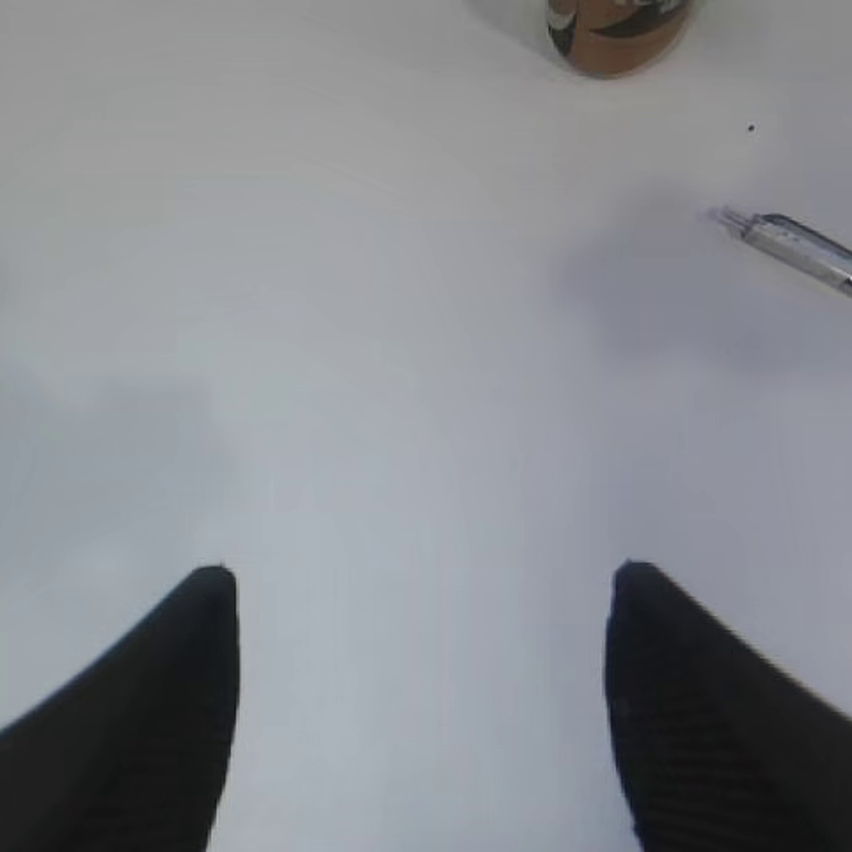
Prompt: Swiping the coffee bottle at pixel column 607, row 36 away from the gripper: right or left, from the camera's view?
Response: Right.

Prompt: When packing items in order from the camera's right side to its left side, would the gripper be packed after the coffee bottle at pixel column 607, row 36?
Response: Yes.

